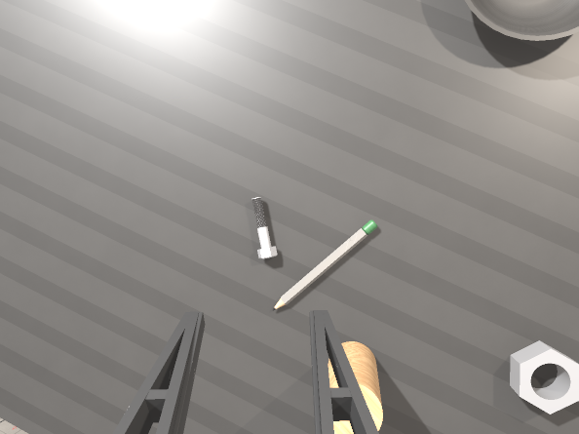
1. how far is the pencil at [327, 263] in front of gripper along the direction its pointing
17.9 cm
2. How far is it, along the gripper's heading, from the fingertips to the nut at [554, 392]?
11.1 cm
3. Fingertips: closer than 50 cm to the bolt at [263, 232]? Yes or no?
Yes
